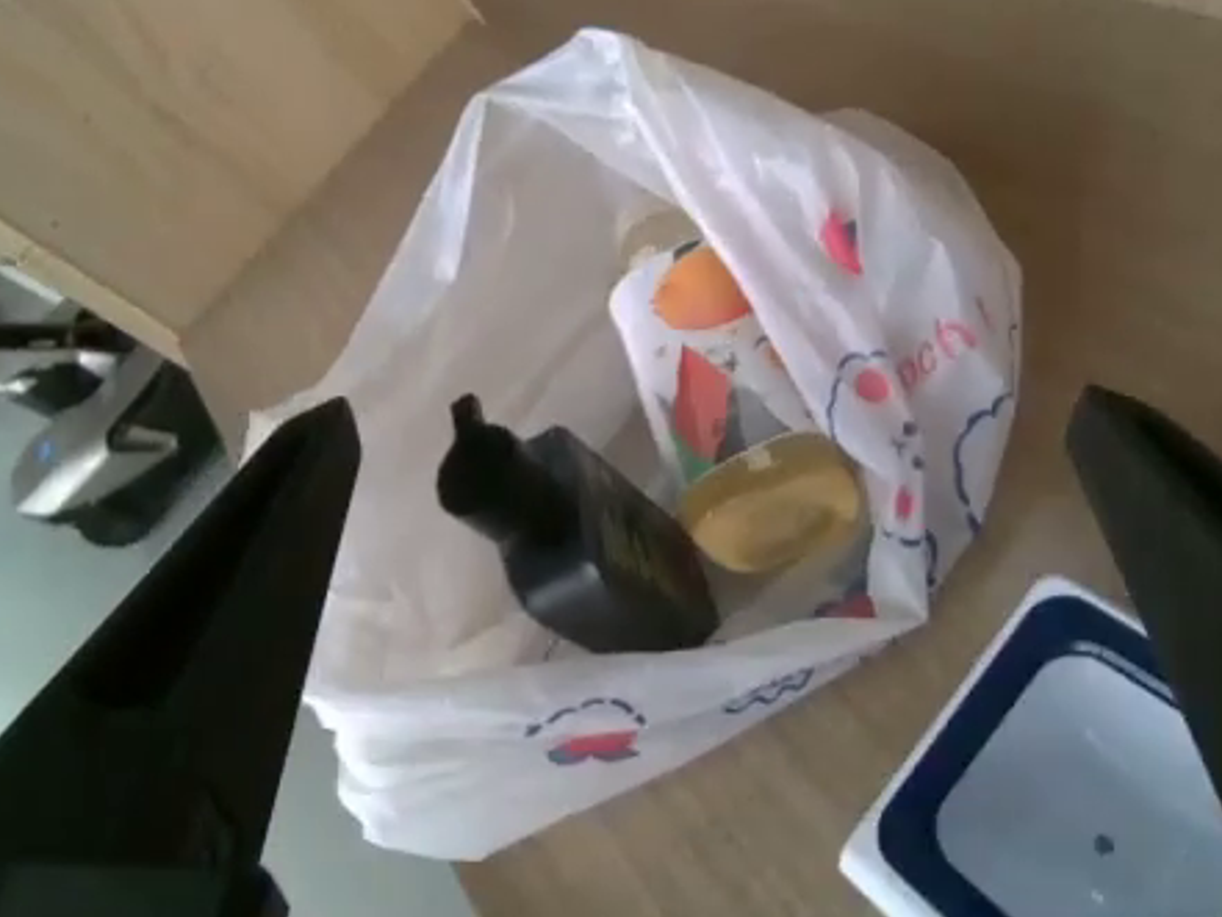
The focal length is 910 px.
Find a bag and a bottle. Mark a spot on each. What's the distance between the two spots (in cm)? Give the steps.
Bag: pixel (500, 727), depth ≈ 28.4 cm
Bottle: pixel (602, 569), depth ≈ 28.5 cm
Difference in the image plane ≈ 5.9 cm
Depth difference = 28.5 − 28.4 = 0.1 cm
Total distance = √(difference in the image plane² + depth difference²) = √(5.9² + 0.1²) = 5.9 cm
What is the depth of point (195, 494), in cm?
177.2
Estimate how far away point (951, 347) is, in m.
0.290
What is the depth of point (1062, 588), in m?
0.243
